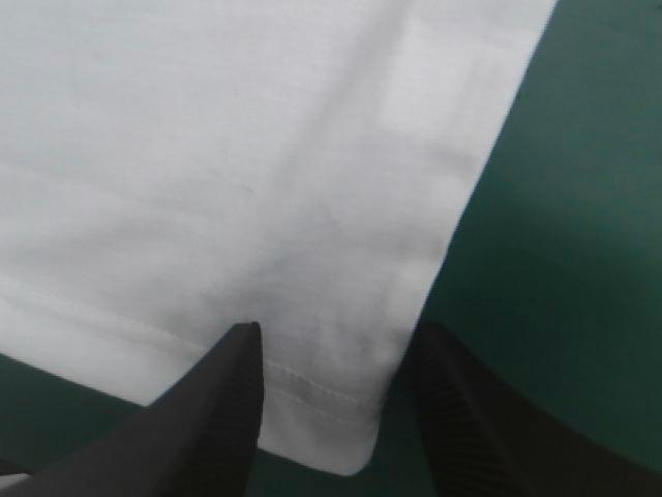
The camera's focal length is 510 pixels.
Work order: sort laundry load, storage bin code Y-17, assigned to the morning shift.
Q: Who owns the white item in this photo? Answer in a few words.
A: Can't tell from the photo.
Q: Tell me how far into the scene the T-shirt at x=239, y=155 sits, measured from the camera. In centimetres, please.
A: approx. 11.0 cm
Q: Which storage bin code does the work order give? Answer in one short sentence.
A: The storage bin code is Y-17.
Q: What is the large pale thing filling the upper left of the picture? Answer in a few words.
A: A piece of white cloth
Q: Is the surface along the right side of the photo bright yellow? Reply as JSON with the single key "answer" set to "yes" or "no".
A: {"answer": "no"}
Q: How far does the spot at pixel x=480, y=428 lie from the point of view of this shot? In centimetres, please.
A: approx. 7.6 cm
